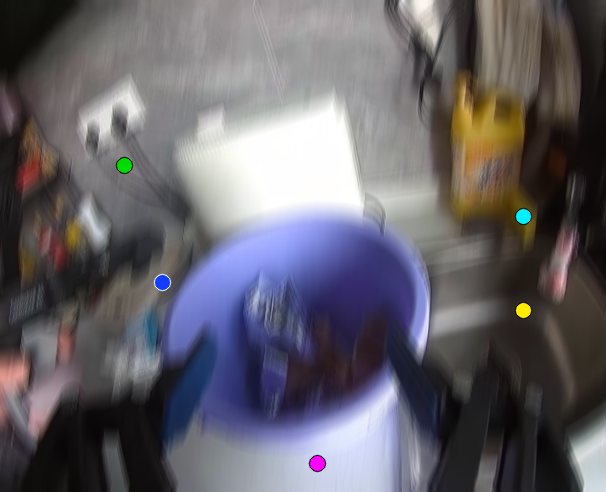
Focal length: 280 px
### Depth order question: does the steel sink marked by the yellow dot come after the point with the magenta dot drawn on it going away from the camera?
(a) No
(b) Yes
b

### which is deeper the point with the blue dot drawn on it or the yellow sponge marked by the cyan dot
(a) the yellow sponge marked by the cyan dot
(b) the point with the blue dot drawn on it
b

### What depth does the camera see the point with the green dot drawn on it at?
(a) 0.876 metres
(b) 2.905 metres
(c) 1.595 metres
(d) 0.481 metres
d

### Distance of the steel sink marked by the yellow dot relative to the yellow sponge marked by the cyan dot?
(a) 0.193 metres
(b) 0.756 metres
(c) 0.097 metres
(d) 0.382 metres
a

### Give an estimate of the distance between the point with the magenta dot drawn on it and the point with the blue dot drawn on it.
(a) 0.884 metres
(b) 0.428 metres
b

